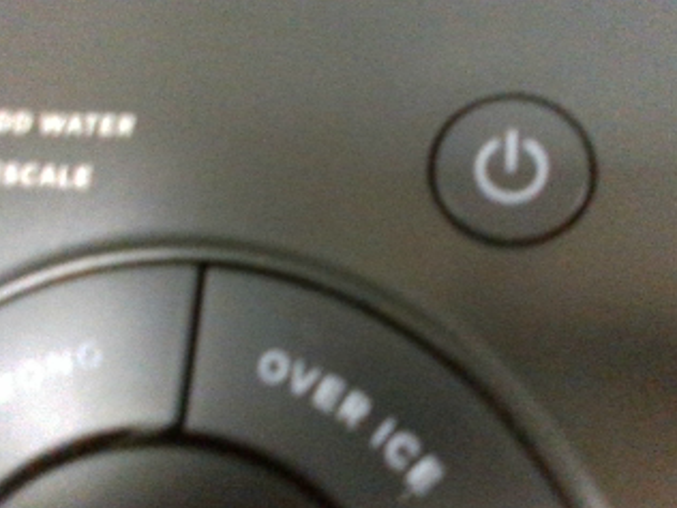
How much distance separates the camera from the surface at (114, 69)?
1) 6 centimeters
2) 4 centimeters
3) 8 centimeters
1
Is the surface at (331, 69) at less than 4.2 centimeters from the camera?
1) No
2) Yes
1
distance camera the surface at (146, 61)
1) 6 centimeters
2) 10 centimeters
1
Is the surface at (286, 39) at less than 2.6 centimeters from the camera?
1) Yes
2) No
2
